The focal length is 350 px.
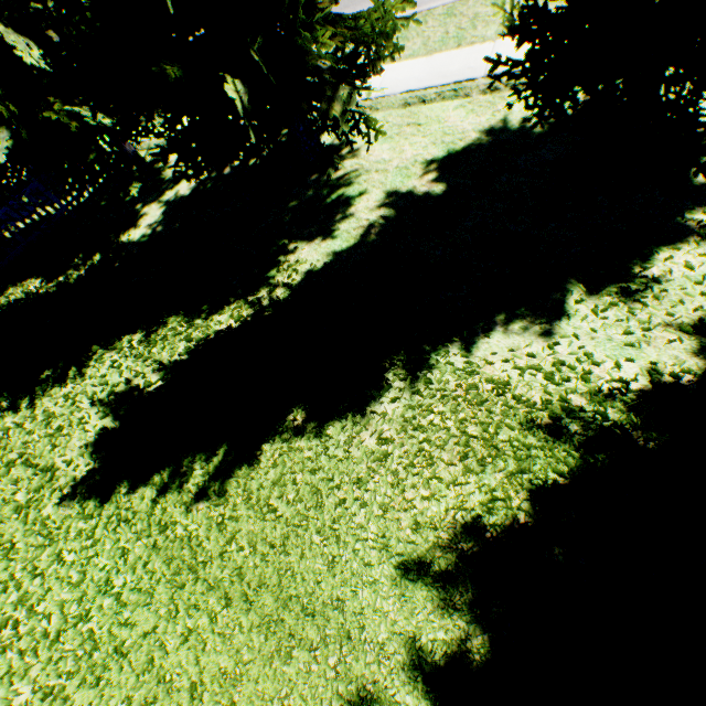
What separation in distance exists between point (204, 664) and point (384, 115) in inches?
350

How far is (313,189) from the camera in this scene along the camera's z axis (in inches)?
277

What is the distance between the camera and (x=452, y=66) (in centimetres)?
700

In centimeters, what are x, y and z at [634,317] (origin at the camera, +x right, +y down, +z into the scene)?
(298, -38, 373)

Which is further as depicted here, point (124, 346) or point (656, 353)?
point (124, 346)

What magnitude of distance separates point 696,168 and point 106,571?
7.43m

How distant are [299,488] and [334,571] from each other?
853 mm

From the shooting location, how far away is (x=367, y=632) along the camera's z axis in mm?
2859

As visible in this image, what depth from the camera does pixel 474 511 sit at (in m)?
3.12

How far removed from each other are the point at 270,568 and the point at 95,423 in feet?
12.1

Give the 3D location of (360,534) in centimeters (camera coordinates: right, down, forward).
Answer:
(7, 167, 326)

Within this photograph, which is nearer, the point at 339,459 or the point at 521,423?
the point at 521,423

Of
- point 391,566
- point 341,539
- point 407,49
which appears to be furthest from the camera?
point 407,49

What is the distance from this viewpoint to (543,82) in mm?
4453

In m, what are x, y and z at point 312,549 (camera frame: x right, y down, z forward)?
(-0.38, 1.85, 3.31)

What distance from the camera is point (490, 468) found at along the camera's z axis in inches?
127

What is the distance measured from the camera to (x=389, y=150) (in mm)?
6711

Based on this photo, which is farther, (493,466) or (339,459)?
(339,459)

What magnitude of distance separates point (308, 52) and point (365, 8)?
8488 millimetres

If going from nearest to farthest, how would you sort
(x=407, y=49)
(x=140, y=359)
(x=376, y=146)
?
(x=140, y=359) < (x=376, y=146) < (x=407, y=49)

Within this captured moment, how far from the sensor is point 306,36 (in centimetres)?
388

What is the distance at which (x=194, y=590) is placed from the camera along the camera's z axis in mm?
3418

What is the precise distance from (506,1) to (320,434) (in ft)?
31.3
